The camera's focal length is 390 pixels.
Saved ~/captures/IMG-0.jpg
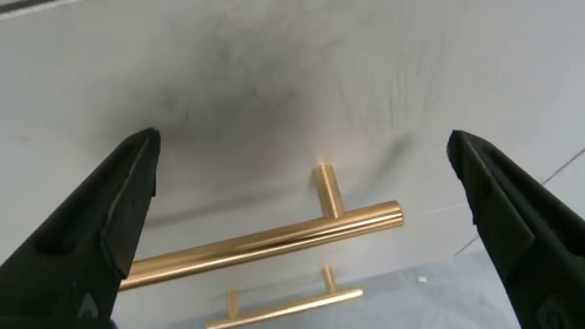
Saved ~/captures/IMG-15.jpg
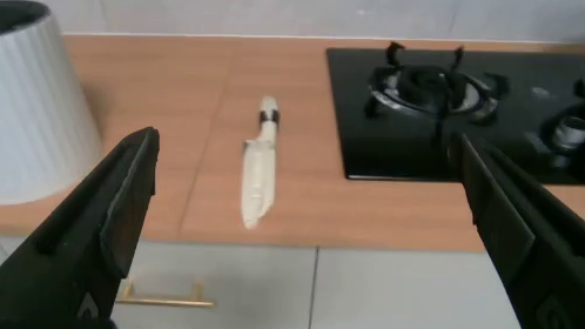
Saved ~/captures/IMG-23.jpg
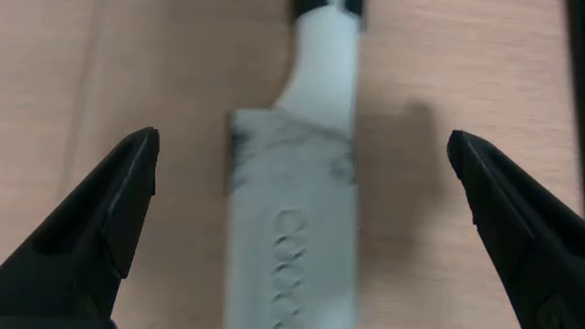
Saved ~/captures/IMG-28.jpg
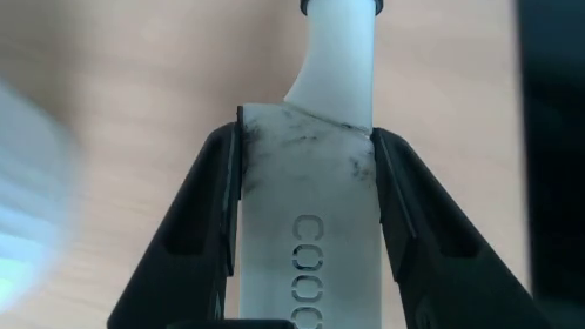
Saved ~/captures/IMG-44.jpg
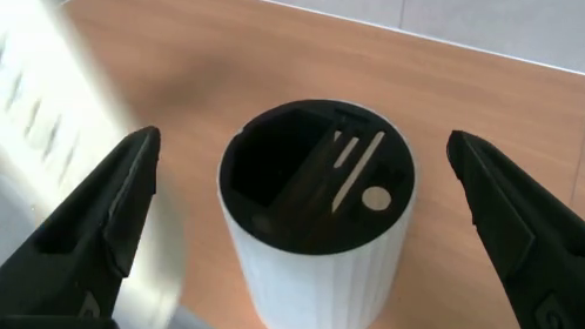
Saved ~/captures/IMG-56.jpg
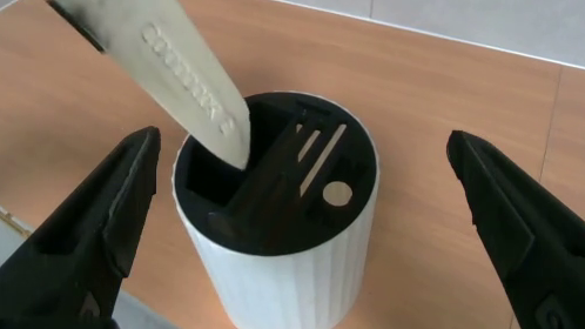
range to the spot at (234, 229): 25.3 centimeters
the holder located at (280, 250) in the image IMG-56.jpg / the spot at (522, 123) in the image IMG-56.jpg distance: 47.8 centimeters
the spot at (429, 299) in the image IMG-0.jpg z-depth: 58.7 centimeters
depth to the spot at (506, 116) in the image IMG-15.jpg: 63.3 centimeters
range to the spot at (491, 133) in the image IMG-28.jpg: 35.0 centimeters
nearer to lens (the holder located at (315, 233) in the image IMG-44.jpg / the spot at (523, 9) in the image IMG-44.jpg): the holder located at (315, 233) in the image IMG-44.jpg
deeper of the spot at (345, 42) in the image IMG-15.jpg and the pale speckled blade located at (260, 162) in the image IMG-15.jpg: the spot at (345, 42) in the image IMG-15.jpg
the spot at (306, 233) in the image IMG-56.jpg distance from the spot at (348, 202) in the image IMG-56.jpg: 3.5 centimeters
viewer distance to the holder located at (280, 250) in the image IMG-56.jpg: 24.5 centimeters
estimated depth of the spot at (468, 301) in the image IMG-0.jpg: 58.0 centimeters
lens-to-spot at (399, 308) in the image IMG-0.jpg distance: 58.7 centimeters
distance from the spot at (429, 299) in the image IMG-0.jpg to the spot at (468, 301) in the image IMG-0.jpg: 5.5 centimeters
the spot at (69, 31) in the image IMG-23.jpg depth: 16.0 centimeters
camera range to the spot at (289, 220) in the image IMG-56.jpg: 25.6 centimeters
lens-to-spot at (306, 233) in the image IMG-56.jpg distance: 24.9 centimeters
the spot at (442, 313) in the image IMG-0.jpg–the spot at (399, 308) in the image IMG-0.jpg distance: 6.0 centimeters
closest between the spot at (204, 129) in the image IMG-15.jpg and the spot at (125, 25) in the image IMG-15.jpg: the spot at (204, 129) in the image IMG-15.jpg
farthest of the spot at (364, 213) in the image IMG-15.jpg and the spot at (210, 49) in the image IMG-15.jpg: the spot at (210, 49) in the image IMG-15.jpg
